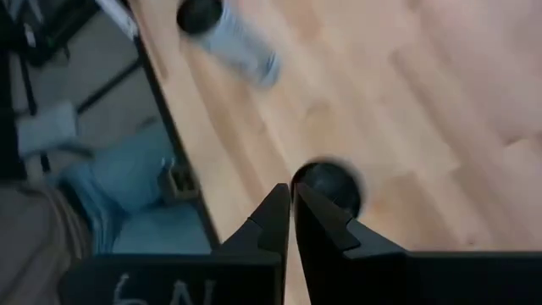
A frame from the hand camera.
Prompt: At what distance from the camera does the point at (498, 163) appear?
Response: roughly 28.4 centimeters

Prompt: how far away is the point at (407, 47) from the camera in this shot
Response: roughly 32.7 centimeters

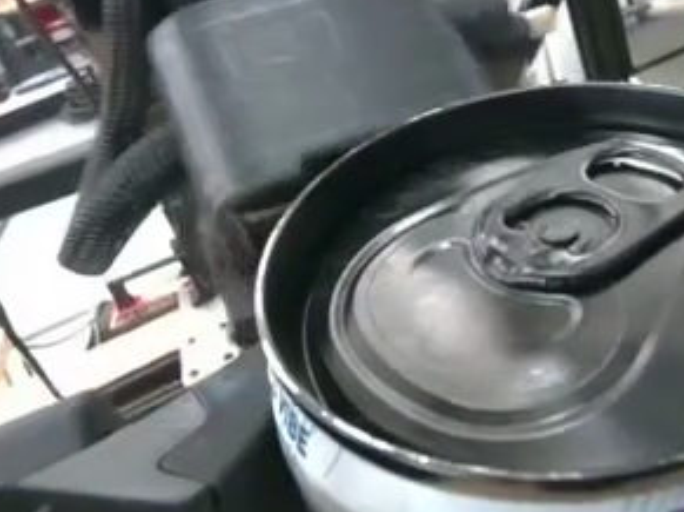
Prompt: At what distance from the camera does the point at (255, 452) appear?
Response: roughly 6.9 centimeters

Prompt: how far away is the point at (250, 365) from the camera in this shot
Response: roughly 8.6 centimeters

